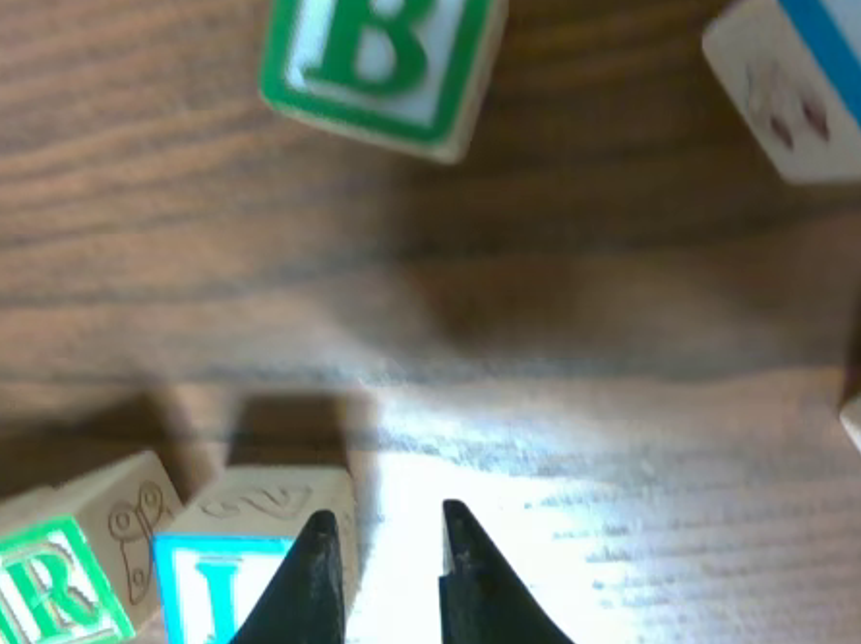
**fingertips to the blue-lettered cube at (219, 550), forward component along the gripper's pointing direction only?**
Around 0.5 in.

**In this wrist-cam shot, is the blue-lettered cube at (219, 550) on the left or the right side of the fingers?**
Left.

